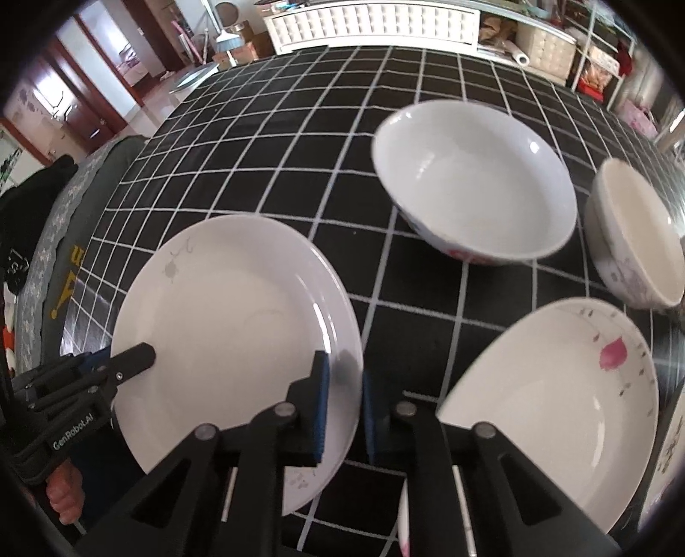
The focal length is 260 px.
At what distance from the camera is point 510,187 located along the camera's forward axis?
131 mm

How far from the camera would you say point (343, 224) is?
0.556 feet

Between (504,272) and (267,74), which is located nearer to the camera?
(504,272)

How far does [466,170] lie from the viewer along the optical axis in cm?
14.2

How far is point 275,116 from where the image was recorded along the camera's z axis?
22.8 cm

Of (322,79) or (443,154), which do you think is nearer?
(443,154)

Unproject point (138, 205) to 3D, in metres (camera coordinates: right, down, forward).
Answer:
(-0.248, -0.104, 0.232)

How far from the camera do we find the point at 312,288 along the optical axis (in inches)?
5.15

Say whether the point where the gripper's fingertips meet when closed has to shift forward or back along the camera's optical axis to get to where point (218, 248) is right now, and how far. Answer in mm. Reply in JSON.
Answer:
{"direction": "forward", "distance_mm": 21}

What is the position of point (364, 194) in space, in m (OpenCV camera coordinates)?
(0.015, -0.067, 0.175)

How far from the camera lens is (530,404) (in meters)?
0.105

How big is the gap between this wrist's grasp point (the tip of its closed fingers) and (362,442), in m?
0.047

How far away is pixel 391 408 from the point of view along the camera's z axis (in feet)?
0.257

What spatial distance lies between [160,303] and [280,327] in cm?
9.9

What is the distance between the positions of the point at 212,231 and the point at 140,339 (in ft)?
0.323

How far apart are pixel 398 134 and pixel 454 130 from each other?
4.1cm

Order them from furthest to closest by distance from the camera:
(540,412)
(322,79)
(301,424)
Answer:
(322,79)
(540,412)
(301,424)

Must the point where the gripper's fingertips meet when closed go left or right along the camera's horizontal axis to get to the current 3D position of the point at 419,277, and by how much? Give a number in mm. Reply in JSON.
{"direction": "right", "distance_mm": 44}

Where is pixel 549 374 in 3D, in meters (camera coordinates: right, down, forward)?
(0.114, 0.046, 0.106)

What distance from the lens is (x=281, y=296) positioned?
0.142m

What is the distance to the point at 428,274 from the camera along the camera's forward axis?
149 millimetres

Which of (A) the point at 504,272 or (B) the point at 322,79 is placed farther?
(B) the point at 322,79

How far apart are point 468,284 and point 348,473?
12.9 cm

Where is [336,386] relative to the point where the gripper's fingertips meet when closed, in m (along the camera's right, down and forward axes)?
(-0.004, 0.007, -0.017)

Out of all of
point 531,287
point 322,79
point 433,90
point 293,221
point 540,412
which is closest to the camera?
point 540,412

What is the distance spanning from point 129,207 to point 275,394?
0.992ft

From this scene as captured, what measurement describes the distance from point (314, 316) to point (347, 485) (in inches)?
3.85
